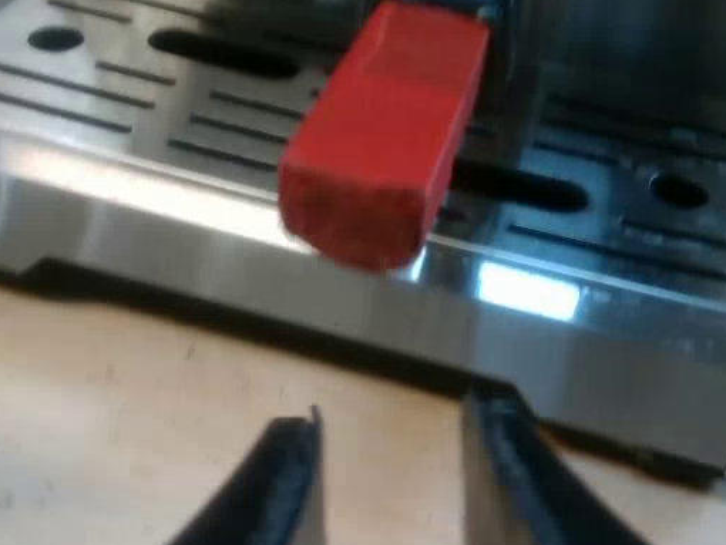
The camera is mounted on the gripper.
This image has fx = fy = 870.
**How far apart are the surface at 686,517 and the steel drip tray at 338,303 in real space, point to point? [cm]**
12.1 cm

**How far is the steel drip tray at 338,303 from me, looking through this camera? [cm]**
26.0 cm

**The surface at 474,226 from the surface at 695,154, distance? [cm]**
9.1 cm

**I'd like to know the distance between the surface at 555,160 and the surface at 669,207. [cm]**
4.0 cm

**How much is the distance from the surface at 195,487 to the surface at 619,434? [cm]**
12.4 cm

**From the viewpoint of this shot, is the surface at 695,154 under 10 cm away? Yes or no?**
no

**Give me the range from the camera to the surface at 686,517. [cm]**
25.5 cm

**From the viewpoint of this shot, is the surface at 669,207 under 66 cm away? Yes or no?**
yes

